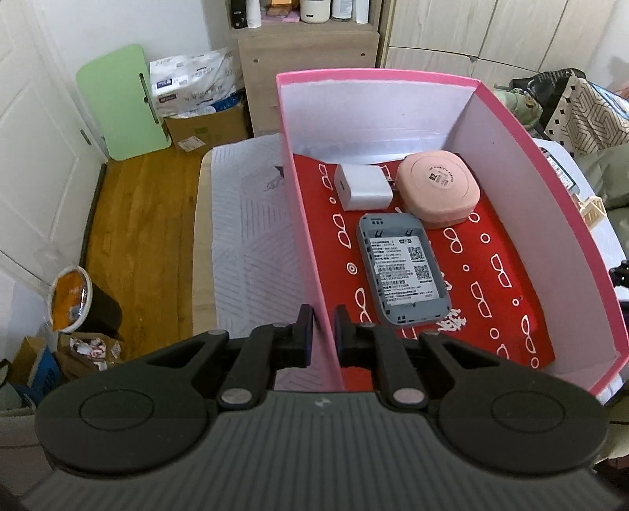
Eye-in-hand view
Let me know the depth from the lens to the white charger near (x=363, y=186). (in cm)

In camera coordinates, the white charger near (x=363, y=186) has a depth of 25.0cm.

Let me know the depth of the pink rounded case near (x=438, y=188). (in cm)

In camera coordinates, the pink rounded case near (x=438, y=188) has a depth of 25.1cm.

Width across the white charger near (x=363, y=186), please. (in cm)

The real width of the white charger near (x=363, y=186) is roughly 4.9cm.

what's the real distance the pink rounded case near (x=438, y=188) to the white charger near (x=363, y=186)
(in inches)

The distance of the pink rounded case near (x=438, y=188) from the white charger near (x=363, y=186) is about 2.8in.

